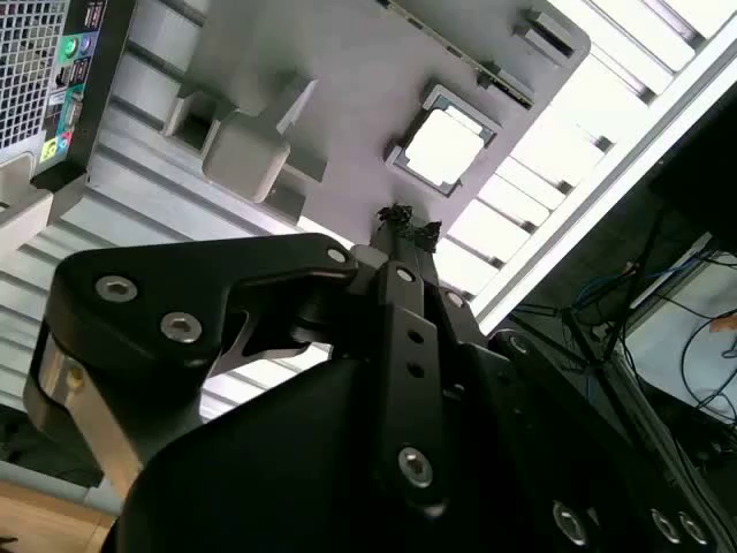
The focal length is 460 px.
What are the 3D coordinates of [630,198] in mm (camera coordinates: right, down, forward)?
(726, -208, 1247)

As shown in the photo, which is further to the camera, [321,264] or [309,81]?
[309,81]

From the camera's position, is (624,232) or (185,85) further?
(624,232)

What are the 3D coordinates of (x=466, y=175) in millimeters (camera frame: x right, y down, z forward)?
(74, -73, 337)

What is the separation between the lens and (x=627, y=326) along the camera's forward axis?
129.9 centimetres

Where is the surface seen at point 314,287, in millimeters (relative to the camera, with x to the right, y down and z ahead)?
(-12, 3, 108)

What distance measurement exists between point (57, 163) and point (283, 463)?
336mm

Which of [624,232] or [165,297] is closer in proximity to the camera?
[165,297]

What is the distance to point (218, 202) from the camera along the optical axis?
0.36m

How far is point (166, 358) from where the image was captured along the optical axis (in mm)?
68

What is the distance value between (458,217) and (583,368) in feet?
3.11

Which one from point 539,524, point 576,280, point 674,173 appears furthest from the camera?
point 576,280

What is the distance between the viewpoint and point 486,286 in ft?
1.31

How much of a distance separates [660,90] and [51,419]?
378 mm

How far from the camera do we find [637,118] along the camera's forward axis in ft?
1.05

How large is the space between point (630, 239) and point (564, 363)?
42.9cm

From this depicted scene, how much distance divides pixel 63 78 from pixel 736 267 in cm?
146.1

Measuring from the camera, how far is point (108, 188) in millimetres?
353

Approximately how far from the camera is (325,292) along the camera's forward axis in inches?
4.35

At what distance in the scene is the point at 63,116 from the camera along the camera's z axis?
28.9 cm

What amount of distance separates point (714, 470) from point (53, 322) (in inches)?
90.38

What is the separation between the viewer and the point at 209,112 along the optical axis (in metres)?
0.31

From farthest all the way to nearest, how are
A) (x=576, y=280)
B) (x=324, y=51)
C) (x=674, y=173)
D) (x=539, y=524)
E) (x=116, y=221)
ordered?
(x=576, y=280) → (x=674, y=173) → (x=116, y=221) → (x=324, y=51) → (x=539, y=524)
